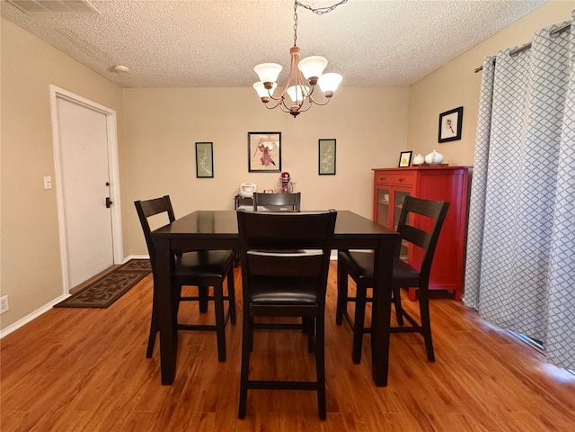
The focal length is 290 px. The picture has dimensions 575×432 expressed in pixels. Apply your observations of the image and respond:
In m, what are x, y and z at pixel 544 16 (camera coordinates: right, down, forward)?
(1.73, -1.34, 1.95)

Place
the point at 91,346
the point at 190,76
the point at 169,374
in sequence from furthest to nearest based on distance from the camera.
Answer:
the point at 190,76 → the point at 91,346 → the point at 169,374

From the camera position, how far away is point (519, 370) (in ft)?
5.56

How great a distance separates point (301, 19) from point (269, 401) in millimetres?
2484

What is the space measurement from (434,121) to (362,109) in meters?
0.94

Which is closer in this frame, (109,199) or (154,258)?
(154,258)

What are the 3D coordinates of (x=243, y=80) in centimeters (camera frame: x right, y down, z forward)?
(-53, -161, 346)

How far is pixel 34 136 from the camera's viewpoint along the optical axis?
7.68 ft

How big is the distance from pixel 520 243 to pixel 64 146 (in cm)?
390

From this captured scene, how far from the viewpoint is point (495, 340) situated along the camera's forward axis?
2.01m

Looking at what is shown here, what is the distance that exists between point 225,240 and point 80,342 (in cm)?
141

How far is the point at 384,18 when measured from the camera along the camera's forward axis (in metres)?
2.13

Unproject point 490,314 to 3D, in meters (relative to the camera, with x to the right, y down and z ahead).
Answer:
(1.55, 0.75, 2.21)

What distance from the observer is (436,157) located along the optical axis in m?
2.79

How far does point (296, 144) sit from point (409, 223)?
5.93 ft

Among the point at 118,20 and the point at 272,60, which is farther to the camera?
the point at 272,60

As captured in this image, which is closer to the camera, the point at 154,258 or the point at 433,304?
the point at 154,258

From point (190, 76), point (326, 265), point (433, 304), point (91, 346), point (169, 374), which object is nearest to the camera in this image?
point (326, 265)

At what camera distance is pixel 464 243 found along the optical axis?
8.76ft

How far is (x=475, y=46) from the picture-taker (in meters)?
2.57

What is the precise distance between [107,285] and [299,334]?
2149 mm

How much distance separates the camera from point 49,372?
1.68 m

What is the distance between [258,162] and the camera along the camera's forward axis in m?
3.86
